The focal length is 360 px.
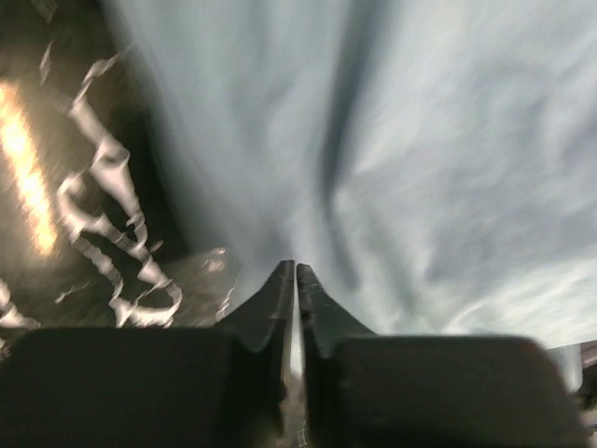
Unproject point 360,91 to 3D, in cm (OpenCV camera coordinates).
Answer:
(2.5, -5.7, 15.2)

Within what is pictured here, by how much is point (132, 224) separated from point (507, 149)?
7.56 inches

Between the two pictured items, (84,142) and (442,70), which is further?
(442,70)

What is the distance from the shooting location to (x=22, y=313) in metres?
0.135

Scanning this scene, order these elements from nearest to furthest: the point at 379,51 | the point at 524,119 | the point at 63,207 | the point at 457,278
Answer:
1. the point at 63,207
2. the point at 379,51
3. the point at 524,119
4. the point at 457,278

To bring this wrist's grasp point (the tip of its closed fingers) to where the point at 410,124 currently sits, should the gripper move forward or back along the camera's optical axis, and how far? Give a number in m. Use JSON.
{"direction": "forward", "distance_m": 0.020}

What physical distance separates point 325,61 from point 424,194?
8.7 centimetres

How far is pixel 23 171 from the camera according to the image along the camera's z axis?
119 millimetres

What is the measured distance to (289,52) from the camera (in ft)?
0.450

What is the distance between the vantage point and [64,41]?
111 millimetres

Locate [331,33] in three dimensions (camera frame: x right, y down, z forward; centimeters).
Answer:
(1.2, -7.5, 14.0)

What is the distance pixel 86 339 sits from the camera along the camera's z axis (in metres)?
0.036

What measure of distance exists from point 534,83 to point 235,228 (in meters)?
0.173

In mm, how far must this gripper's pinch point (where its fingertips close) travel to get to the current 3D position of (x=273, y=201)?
34

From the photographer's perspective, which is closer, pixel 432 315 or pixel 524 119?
pixel 524 119

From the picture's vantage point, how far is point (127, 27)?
116mm

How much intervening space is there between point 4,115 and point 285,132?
0.308 feet

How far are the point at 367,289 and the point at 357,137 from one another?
0.277ft

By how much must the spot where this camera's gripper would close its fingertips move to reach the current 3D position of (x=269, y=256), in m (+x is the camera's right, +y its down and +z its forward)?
(-0.012, -0.006, 0.019)

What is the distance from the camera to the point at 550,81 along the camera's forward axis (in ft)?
0.634

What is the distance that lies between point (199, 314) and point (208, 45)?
93mm

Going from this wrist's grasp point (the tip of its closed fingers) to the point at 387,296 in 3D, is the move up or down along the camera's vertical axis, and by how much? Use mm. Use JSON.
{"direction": "down", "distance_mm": 20}

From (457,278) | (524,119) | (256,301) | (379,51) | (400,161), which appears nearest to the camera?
(256,301)

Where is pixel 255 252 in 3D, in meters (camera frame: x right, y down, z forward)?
(-0.020, 0.011, 0.165)

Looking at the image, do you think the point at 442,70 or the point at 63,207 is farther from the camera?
the point at 442,70

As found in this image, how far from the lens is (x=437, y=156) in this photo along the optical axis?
0.183 meters

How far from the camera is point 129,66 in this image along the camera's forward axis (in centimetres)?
12.0
